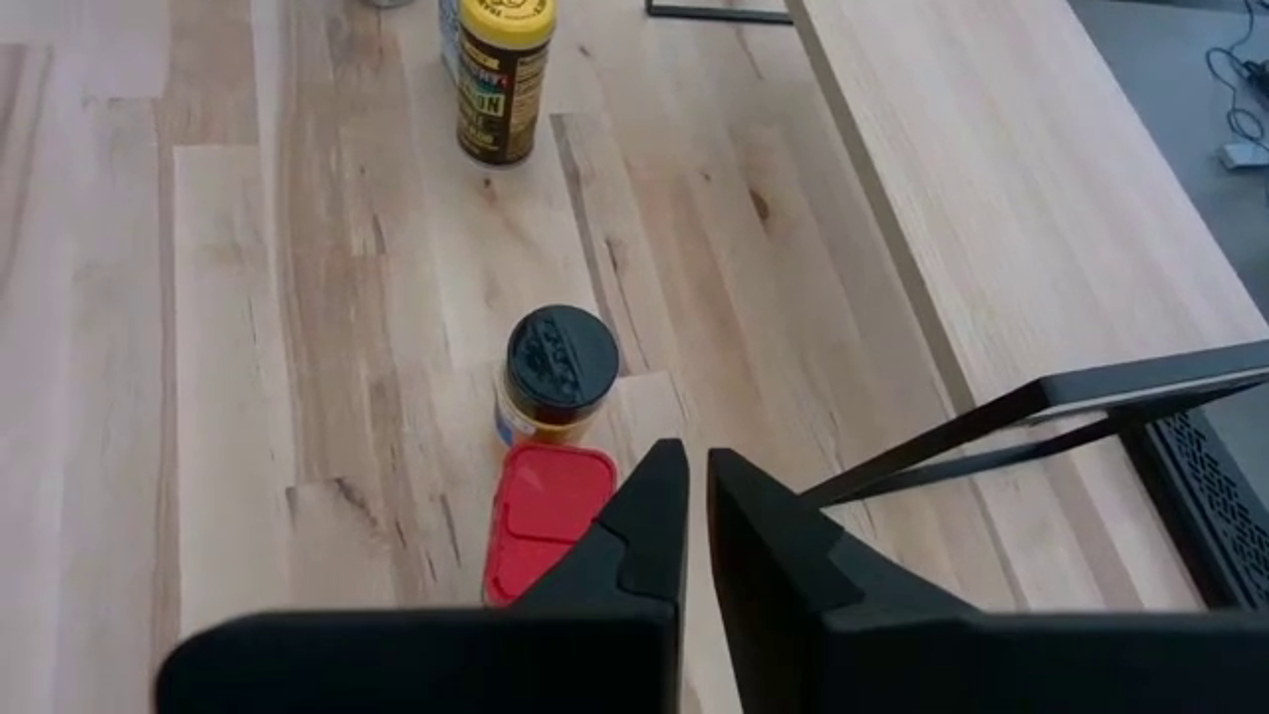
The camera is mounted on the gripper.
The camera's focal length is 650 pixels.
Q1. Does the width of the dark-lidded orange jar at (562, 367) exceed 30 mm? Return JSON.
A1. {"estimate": true}

